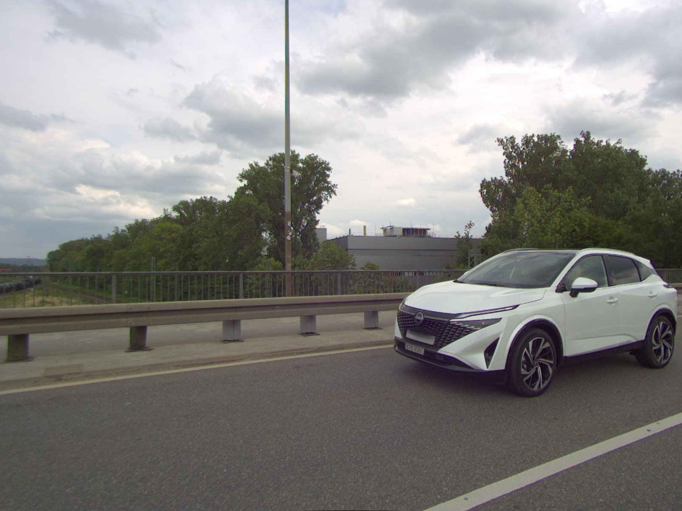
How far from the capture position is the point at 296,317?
340 inches

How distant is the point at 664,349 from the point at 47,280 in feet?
33.6

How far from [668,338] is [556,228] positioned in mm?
50924

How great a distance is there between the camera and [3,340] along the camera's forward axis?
20.5ft

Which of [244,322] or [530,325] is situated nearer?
[530,325]

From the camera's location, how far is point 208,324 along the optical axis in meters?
7.91

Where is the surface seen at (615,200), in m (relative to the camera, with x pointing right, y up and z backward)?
(40.97, 7.90, -61.49)

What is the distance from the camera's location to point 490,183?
7815cm

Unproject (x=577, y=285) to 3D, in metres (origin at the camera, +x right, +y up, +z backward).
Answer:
(2.88, -0.35, -5.01)

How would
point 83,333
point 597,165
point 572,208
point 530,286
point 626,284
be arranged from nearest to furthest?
point 530,286 < point 626,284 < point 83,333 < point 572,208 < point 597,165

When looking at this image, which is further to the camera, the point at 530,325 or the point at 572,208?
the point at 572,208

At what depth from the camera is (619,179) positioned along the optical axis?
72773 mm

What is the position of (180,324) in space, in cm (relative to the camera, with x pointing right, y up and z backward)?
(-292, -121, -770)

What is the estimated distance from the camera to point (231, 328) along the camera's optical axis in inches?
260

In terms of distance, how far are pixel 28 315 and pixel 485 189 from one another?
3183 inches

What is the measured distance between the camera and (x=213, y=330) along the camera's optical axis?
7186mm

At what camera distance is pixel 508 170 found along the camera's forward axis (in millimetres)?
78279

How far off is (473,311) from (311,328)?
3360mm

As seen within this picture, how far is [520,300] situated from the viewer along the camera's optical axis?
4671 millimetres

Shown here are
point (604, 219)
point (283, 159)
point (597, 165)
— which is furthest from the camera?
point (597, 165)

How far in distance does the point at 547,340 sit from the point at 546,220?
48114 mm

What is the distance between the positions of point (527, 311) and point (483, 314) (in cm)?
47
